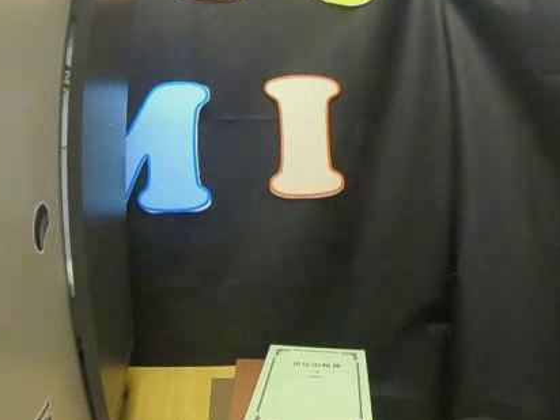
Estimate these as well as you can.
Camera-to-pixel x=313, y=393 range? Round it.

55 cm

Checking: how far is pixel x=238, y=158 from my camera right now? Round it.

82 cm

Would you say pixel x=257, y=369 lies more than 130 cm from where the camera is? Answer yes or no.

No

